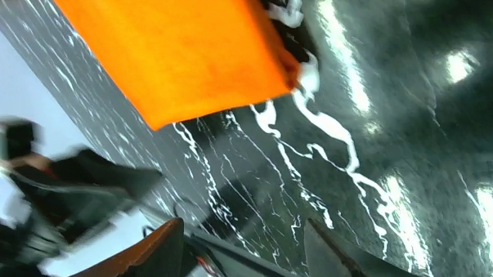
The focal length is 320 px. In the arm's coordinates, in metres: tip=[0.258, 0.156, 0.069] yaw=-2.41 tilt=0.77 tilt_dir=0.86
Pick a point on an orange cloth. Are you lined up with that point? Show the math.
Orange cloth: pixel (190, 51)
Going straight down, the gripper lands at: (322, 151)
Error right in the picture ≈ -0.085 m
Error up in the picture ≈ 0.032 m
Picture right, in the arm's axes = (cos(yaw), sin(yaw)) = (cos(-2.41), sin(-2.41)) = (-0.744, -0.668)
Picture up, in the arm's axes = (-sin(yaw), cos(yaw)) = (0.668, -0.744)
Move = error right × picture right + error up × picture up = -0.085 × (-0.744, -0.668) + 0.032 × (0.668, -0.744) = (0.085, 0.033) m
Goal = tip + move = (0.258, 0.156) + (0.085, 0.033) = (0.343, 0.189) m
Length of the move = √(0.085² + 0.033²) = 0.091 m
Lined up (within 0.02 m)? 0.091 ≥ 0.02, so no
